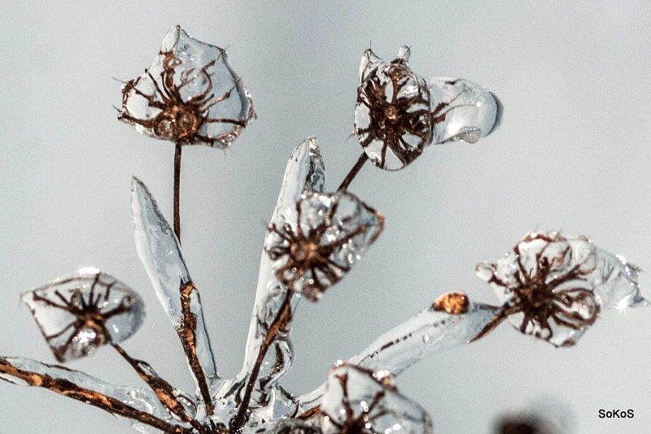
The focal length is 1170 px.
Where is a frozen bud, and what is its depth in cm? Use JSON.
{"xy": [188, 94], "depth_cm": 8.6}
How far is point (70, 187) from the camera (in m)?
0.117
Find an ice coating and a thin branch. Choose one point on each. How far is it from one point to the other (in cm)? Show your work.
Ice coating: at (277, 292), depth ≈ 8.9 cm
Thin branch: at (176, 190), depth ≈ 9.2 cm
Offset across the image ≈ 1.1 cm
Depth offset = 9.2 - 8.9 = 0.3 cm
Total distance = √(offset across the image² + depth offset²) = √(1.1² + 0.3²) = 1.1 cm
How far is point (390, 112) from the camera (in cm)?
8.8
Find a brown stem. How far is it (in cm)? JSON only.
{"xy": [191, 344], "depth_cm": 9.0}
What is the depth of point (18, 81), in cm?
11.5
